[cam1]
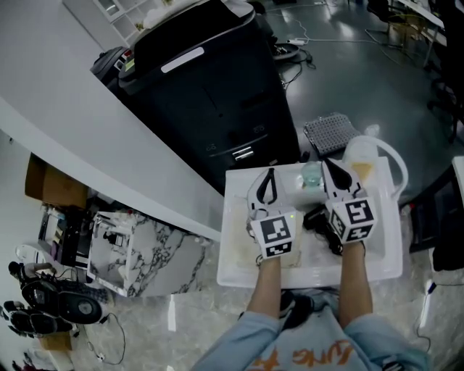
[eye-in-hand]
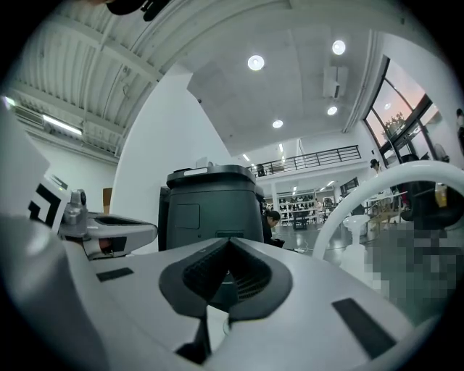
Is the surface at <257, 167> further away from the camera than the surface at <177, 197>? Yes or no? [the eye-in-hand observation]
Yes
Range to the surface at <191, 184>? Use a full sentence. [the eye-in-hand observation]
The range from the camera to the surface at <191, 184> is 547 millimeters.
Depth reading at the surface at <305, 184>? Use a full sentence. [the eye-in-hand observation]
Measured from the camera, the surface at <305, 184> is 4380 millimeters away.
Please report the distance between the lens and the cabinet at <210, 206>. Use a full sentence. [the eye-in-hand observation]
The distance between the lens and the cabinet at <210, 206> is 497 millimeters.
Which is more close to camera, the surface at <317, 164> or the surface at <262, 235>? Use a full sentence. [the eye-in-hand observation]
From the camera's viewpoint, the closer of the surface at <317, 164> and the surface at <262, 235> is the surface at <262, 235>.
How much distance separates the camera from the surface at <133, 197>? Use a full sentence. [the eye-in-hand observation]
The z-distance from the camera to the surface at <133, 197> is 421 millimeters.
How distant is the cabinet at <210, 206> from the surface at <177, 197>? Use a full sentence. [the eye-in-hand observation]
As the crow flies, the surface at <177, 197> to the cabinet at <210, 206> is 208 millimeters.
